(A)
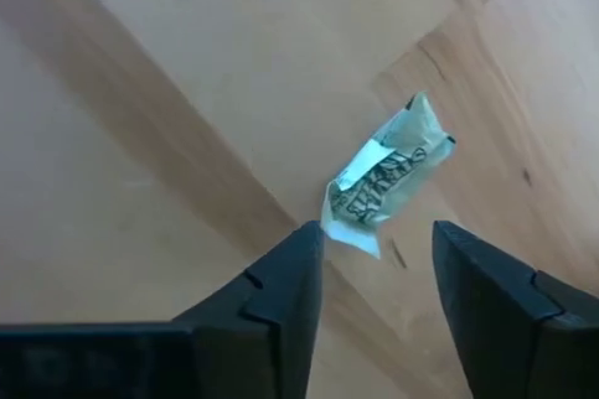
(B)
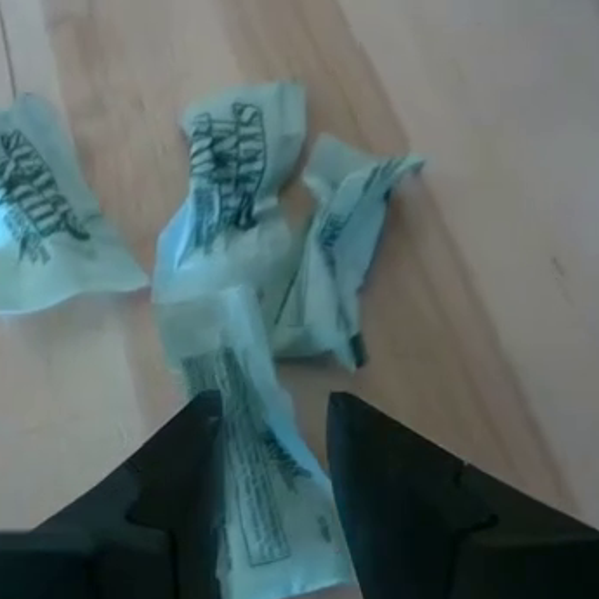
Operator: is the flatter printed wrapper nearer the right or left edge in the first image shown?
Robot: right
